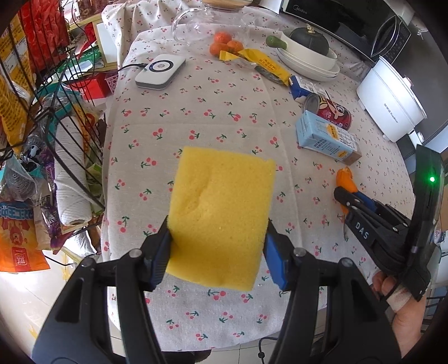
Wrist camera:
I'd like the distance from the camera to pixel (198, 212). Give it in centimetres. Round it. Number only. 10
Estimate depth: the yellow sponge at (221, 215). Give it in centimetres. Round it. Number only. 10
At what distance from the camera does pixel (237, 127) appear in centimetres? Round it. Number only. 22
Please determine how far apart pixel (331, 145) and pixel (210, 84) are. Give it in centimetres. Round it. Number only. 21
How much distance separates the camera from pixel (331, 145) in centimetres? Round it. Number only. 20
